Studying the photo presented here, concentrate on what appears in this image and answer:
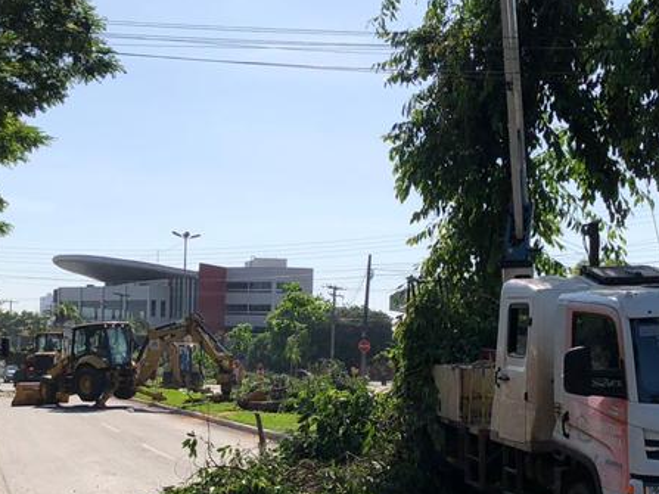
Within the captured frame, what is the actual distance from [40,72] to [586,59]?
812 cm

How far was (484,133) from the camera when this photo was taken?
1623cm

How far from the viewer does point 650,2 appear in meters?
12.0

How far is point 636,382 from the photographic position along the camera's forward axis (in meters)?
9.38

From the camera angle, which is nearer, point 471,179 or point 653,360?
point 653,360

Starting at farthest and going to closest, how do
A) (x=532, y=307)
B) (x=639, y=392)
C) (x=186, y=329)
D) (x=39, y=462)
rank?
(x=186, y=329), (x=39, y=462), (x=532, y=307), (x=639, y=392)

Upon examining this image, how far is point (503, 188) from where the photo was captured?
16234 mm

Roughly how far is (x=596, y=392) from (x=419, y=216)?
7365mm

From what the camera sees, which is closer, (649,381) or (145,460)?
(649,381)

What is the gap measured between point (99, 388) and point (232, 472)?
27.1m

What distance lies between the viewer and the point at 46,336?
194 feet

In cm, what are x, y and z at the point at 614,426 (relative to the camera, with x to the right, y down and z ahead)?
(235, 150, 945)

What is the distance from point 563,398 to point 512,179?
16.7ft

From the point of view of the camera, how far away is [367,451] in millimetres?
14524

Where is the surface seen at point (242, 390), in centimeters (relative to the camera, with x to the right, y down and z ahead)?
(-306, 504, 3951)

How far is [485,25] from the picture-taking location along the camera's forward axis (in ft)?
54.1

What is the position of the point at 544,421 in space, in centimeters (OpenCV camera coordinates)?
(208, 170, 1104)

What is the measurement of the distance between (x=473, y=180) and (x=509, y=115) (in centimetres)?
130

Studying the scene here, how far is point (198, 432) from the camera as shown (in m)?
29.2

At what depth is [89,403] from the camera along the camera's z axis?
41750 mm

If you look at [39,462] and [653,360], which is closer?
[653,360]

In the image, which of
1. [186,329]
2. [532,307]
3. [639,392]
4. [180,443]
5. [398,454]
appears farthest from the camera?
[186,329]

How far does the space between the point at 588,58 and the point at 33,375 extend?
125 ft
